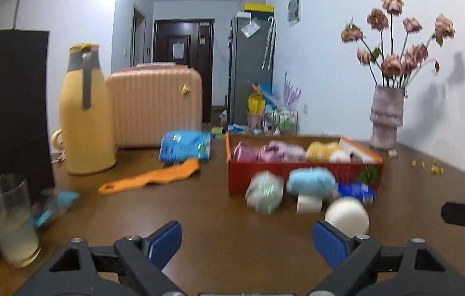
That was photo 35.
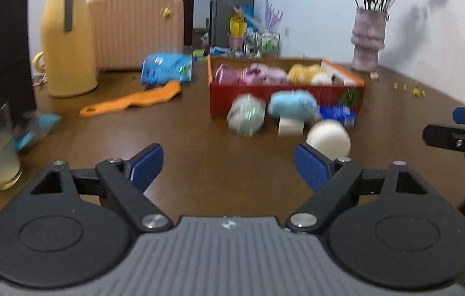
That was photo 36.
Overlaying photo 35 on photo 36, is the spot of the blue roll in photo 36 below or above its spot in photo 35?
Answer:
above
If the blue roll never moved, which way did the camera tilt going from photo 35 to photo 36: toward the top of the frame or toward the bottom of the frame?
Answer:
toward the bottom of the frame
